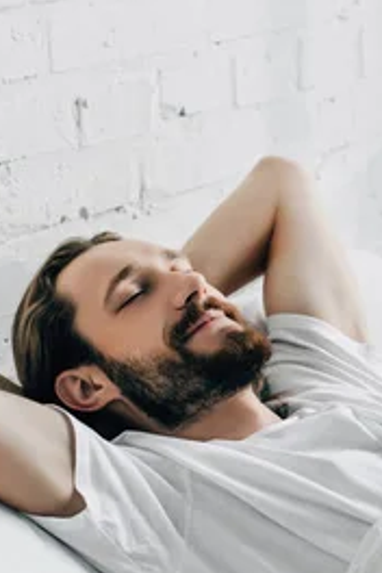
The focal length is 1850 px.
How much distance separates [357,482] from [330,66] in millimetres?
1031

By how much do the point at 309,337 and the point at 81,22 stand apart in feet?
1.65

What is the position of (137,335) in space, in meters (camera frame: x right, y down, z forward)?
(-0.05, 0.05, 1.88)

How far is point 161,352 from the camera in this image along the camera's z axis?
6.14 ft

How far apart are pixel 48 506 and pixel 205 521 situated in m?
0.15

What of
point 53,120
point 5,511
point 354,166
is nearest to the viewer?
point 5,511

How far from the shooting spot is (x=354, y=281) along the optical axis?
2.19 metres

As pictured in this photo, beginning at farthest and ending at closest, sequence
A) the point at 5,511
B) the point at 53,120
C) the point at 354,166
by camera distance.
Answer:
the point at 354,166 → the point at 53,120 → the point at 5,511

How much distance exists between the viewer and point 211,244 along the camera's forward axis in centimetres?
222

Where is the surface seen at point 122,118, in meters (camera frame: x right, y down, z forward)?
(-0.09, -0.21, 2.33)

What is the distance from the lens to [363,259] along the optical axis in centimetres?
236

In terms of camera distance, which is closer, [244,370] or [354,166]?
[244,370]

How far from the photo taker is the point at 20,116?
2177 millimetres

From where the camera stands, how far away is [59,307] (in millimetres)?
1925

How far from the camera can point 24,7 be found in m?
2.16

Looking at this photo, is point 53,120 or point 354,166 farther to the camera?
point 354,166

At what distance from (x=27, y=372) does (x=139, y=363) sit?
0.47ft

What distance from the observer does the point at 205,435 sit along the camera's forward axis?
6.26ft

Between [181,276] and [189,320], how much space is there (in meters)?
0.05

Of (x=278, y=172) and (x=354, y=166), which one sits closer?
(x=278, y=172)

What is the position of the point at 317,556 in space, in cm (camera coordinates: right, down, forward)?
(12, 25, 172)

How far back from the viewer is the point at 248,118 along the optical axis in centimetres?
253

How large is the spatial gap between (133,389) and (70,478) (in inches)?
7.2
